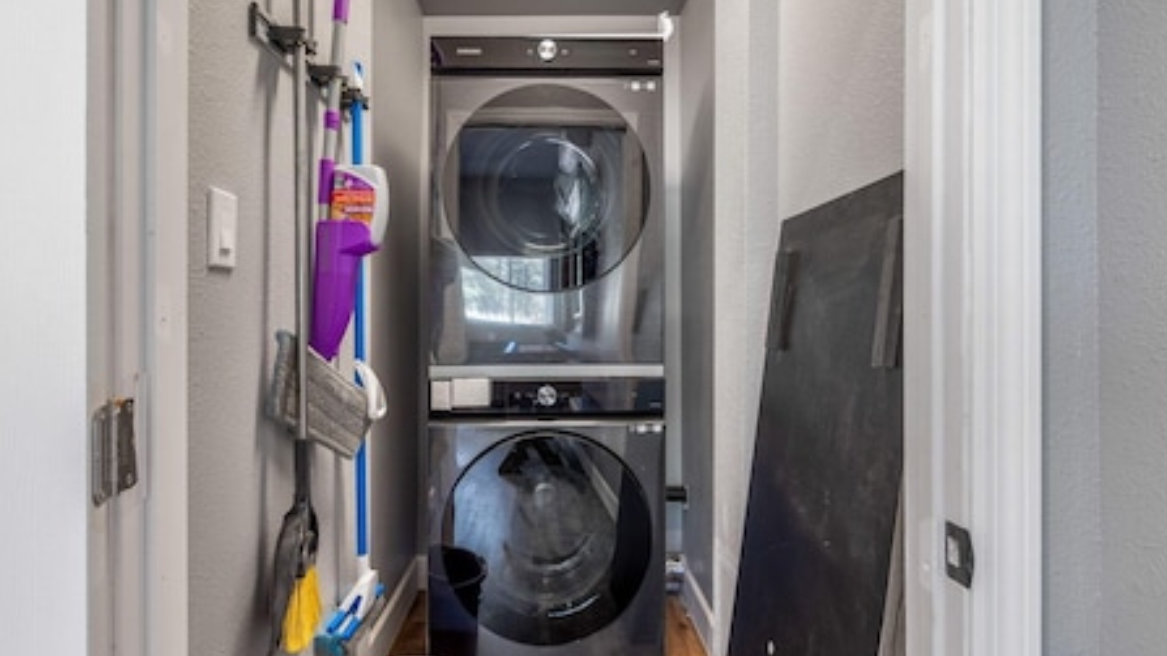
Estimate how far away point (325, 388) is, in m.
1.231
